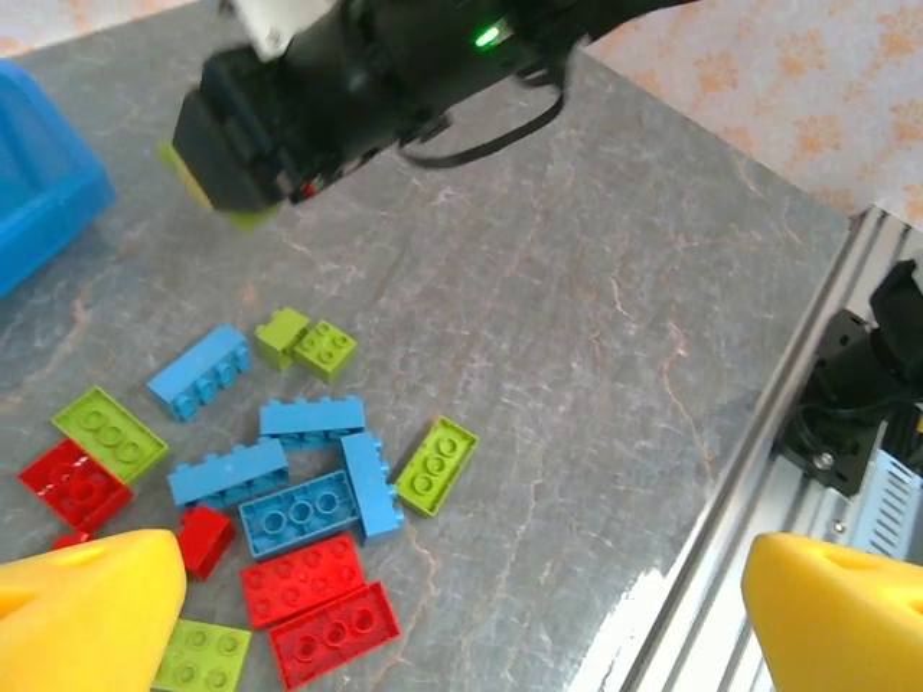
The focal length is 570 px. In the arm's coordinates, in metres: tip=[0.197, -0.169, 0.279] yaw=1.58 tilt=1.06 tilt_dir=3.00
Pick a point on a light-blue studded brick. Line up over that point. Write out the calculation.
Light-blue studded brick: at (382, 519)
Going straight down, the gripper lands at: (350, 672)
Offset right in the picture ≈ 0.009 m
Offset up in the picture ≈ 0.077 m
Picture right, in the arm's axes = (cos(yaw), sin(yaw)) = (cos(1.58), sin(1.58)) = (-0.009, 1.000)
Picture up, in the arm's axes = (-sin(yaw), cos(yaw)) = (-1.000, -0.009)
Move = offset right × picture right + offset up × picture up = 0.009 × (-0.009, 1.000) + 0.077 × (-1.000, -0.009) = (-0.077, 0.008) m
New position = tip + move = (0.197, -0.169) + (-0.077, 0.008) = (0.120, -0.161) m
Length of the move = √((-0.077)² + 0.008²) = 0.077 m
Lined up already (within 0.02 m)? 0.077 ≥ 0.02, so no
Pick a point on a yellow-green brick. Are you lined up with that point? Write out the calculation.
Yellow-green brick: at (434, 469)
Going straight down, the gripper lands at: (350, 672)
Offset right in the picture ≈ 0.043 m
Offset up in the picture ≈ 0.119 m
Picture right, in the arm's axes = (cos(yaw), sin(yaw)) = (cos(1.58), sin(1.58)) = (-0.009, 1.000)
Picture up, in the arm's axes = (-sin(yaw), cos(yaw)) = (-1.000, -0.009)
Move = offset right × picture right + offset up × picture up = 0.043 × (-0.009, 1.000) + 0.119 × (-1.000, -0.009) = (-0.119, 0.042) m
New position = tip + move = (0.197, -0.169) + (-0.119, 0.042) = (0.078, -0.127) m
Length of the move = √((-0.119)² + 0.042²) = 0.126 m
Lined up (within 0.02 m)? 0.126 ≥ 0.02, so no
